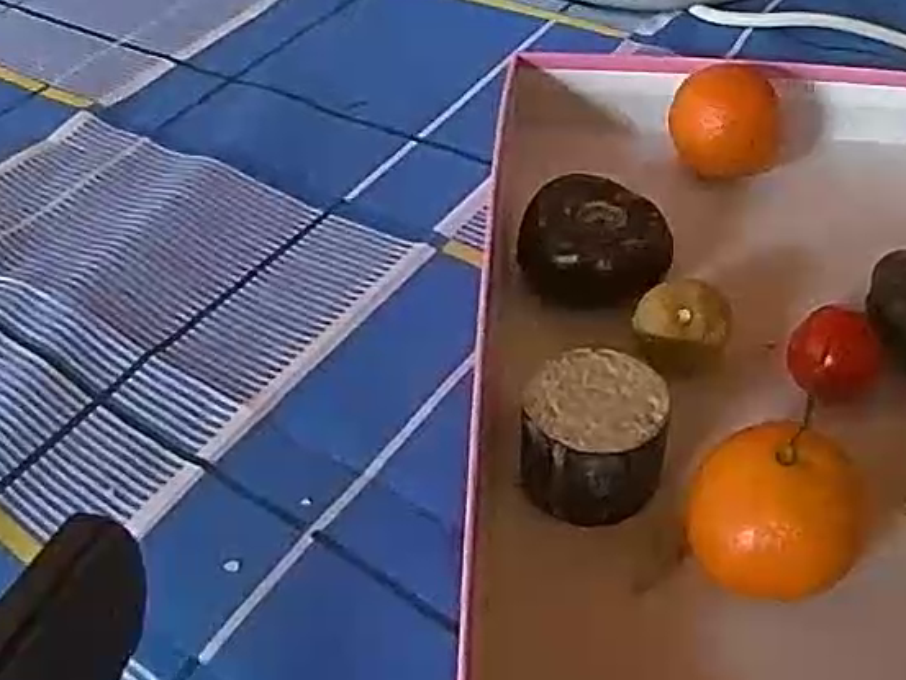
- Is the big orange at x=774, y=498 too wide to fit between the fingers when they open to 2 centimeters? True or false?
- True.
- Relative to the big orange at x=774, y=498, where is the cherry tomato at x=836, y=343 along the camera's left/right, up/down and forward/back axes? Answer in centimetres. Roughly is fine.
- 3 centimeters right, 3 centimeters up, 5 centimeters forward.
